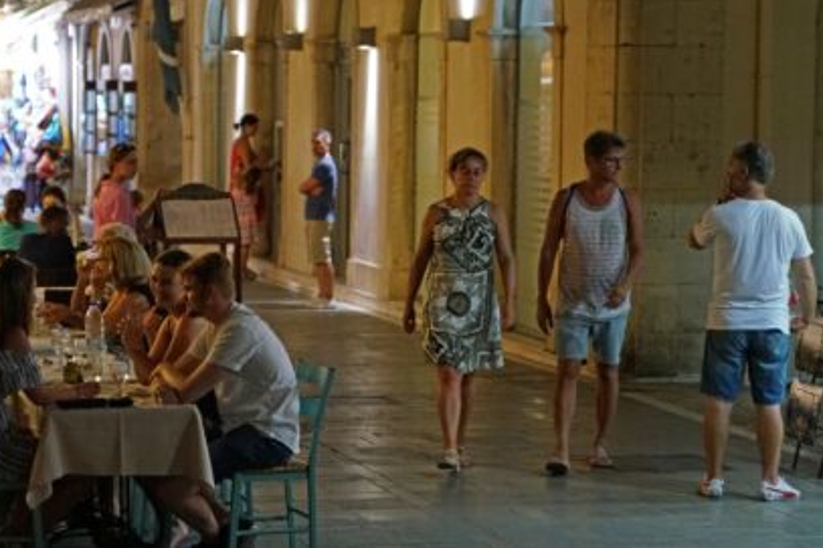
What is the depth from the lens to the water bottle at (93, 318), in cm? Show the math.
Edges: (92, 294), (95, 348)
Physical size parallel to the image plane ≈ 26.1 cm
Size in the image = √((95 - 92)² + (348 - 294)²) = 54 px
Focal length ≈ 2650 px
Distance from the camera = focal length × physical size / size in the image = 2650 × 26.1 / 54 = 1280.8 cm
